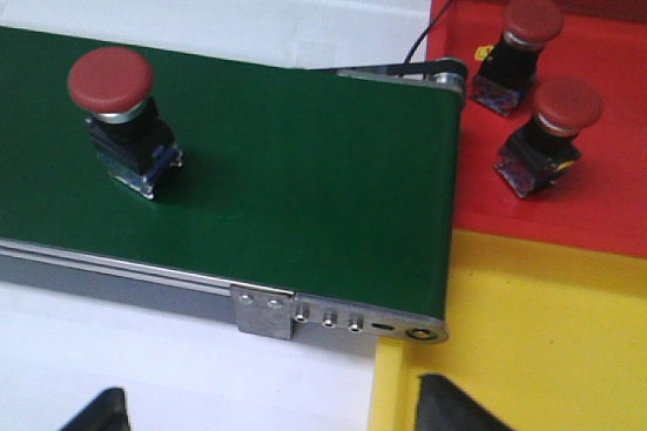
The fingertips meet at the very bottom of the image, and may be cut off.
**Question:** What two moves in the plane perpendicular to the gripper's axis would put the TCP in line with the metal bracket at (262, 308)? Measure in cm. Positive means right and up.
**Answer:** [-0.7, -6.0]

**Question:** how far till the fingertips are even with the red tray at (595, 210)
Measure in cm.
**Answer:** 28.2

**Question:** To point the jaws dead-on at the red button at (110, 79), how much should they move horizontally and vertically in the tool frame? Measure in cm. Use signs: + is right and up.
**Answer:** [-7.5, 5.9]

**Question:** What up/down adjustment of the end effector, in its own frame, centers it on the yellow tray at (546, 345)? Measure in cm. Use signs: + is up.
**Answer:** -9.6

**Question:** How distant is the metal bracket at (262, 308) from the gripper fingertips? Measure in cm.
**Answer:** 19.8

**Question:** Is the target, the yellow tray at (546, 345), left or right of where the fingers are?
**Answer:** right

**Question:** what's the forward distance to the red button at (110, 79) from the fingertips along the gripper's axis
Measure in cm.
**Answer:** 17.6

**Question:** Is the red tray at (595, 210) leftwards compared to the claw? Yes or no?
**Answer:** No

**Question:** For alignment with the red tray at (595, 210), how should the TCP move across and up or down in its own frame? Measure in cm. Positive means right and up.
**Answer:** [21.4, -3.0]

